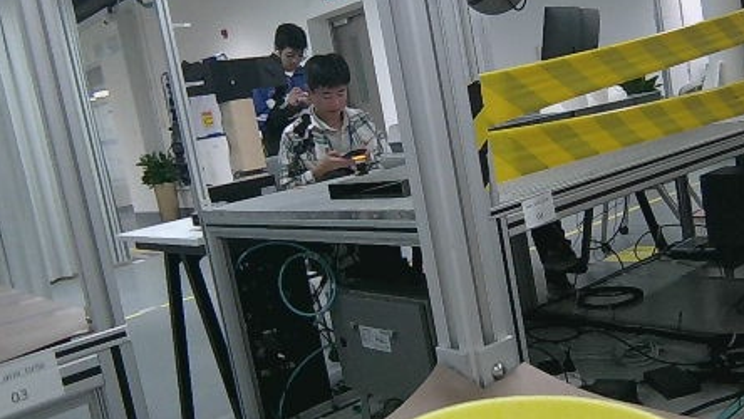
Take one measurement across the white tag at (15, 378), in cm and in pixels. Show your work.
Physical size ≈ 5.1 cm
Edge pixels: (10, 363), (25, 407)
Size in the image = √((25 − 10)² + (407 − 363)²) = 46 px
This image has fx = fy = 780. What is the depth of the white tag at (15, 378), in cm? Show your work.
Distance = focal length × physical size / size in the image = 780 × 5.1 / 46 = 86.5 cm
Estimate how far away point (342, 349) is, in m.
2.360
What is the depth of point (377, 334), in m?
2.184
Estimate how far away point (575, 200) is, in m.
1.480
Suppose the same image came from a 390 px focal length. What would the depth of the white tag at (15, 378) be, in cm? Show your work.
Distance = focal length × physical size / size in the image = 390 × 5.1 / 46 = 43.2 cm
